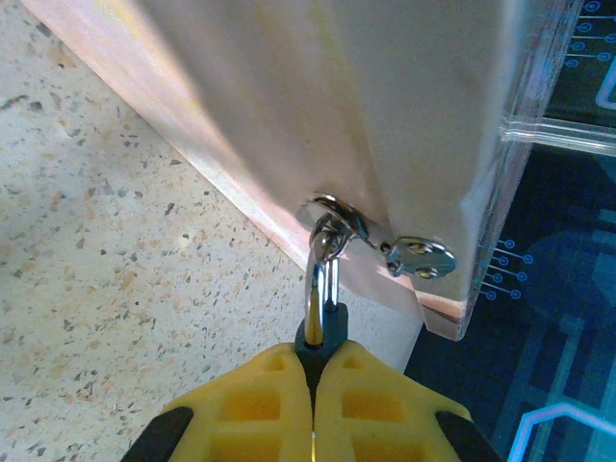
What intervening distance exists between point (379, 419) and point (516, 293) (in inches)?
29.40

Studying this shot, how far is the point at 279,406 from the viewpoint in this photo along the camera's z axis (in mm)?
70

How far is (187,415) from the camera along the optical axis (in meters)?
0.061

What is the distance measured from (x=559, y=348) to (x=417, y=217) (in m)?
0.746

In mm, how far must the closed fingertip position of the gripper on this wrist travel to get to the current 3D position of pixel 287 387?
24

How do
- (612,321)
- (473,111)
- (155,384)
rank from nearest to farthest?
1. (473,111)
2. (155,384)
3. (612,321)

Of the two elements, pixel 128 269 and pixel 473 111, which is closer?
pixel 473 111

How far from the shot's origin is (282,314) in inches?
7.92

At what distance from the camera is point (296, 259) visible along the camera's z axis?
0.593ft

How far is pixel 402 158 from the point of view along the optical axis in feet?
0.189

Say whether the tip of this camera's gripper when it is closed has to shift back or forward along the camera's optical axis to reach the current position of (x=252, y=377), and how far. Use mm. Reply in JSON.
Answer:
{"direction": "back", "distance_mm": 20}

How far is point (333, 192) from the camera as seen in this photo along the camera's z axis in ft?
0.274

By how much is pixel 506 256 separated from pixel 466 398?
0.282 m

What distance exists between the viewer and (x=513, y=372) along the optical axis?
66.4 centimetres

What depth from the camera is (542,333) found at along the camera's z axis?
669 mm

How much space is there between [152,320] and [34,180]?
0.059 metres

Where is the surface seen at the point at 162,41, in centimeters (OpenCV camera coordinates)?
(-2.4, -3.1, 6.0)

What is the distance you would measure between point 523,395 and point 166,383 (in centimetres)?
70.4

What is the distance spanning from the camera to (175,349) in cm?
13.7

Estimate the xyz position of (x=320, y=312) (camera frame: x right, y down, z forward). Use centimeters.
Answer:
(0.3, 1.8, 8.3)

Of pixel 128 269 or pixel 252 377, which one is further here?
pixel 128 269

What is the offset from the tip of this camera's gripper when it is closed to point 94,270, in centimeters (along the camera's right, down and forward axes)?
(-5.8, -2.3, 0.7)

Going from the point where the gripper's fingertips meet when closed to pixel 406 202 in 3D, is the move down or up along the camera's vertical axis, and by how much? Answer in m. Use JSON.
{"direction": "up", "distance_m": 0.039}

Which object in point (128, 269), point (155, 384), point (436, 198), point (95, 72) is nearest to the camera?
point (436, 198)

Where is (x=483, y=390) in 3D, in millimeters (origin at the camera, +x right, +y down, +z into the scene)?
(317, 289, 671)

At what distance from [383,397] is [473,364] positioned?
721 mm

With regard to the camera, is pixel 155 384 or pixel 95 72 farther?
pixel 155 384
